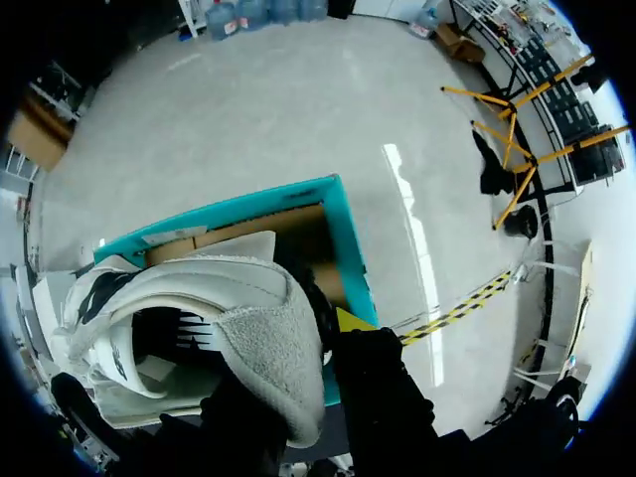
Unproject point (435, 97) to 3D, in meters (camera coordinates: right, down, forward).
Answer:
(0.978, -1.151, 1.300)

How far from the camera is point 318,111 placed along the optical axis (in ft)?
3.92

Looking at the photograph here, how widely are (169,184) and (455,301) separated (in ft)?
6.85

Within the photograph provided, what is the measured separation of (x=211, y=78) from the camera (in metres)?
1.15

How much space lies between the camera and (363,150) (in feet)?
3.94

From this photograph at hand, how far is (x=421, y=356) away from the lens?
1.16 meters

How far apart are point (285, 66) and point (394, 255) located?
5.120ft

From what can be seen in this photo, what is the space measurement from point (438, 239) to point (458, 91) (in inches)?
54.85

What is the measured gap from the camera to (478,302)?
47.92 inches

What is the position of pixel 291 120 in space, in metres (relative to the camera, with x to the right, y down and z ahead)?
(-0.176, -0.711, 1.176)

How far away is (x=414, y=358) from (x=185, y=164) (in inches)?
78.61

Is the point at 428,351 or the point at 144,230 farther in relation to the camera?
the point at 428,351

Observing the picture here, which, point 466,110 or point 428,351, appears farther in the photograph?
point 466,110

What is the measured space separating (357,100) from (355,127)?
0.795ft

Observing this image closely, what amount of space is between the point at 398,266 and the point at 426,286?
0.25 meters

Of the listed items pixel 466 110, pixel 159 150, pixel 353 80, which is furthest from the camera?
pixel 466 110

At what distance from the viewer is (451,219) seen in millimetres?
1231

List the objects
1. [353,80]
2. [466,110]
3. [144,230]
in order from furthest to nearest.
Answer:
[466,110]
[353,80]
[144,230]

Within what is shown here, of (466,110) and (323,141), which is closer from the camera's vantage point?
(323,141)

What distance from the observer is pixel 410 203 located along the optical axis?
3.967 ft

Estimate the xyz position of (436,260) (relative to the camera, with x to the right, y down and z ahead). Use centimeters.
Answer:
(75.4, 17.1, 120.3)

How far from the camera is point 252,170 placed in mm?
1139

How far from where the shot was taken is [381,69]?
1271mm
